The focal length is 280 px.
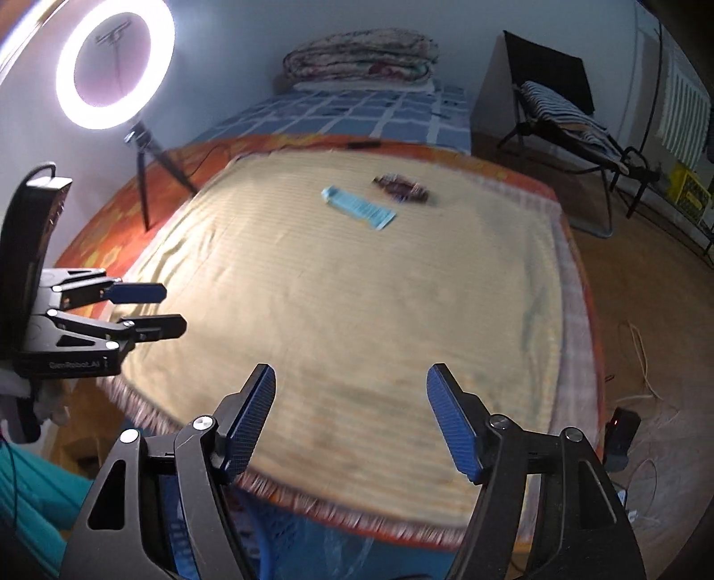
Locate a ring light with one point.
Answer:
(114,63)

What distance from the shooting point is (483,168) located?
0.474m

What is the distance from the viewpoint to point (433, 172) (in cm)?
40.7

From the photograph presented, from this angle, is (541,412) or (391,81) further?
(391,81)

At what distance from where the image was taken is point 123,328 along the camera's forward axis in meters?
0.125

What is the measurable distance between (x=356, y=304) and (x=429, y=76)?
1225 millimetres

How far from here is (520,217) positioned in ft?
1.147

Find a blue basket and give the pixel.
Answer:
(285, 536)

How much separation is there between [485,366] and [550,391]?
7.8 centimetres

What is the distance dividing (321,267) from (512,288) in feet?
0.718

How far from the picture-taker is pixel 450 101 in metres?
0.903

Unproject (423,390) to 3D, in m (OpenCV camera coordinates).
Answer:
(0.061, 0.079, 0.218)

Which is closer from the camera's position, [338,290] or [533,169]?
[338,290]

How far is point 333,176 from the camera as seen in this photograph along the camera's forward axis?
41.0cm

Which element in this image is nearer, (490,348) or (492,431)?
(492,431)

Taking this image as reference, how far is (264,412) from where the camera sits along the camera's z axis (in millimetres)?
99

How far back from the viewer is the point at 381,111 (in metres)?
0.756

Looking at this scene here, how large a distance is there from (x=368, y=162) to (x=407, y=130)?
0.321 m

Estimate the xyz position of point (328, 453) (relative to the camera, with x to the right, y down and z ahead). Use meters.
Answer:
(-0.018, 0.125, 0.192)
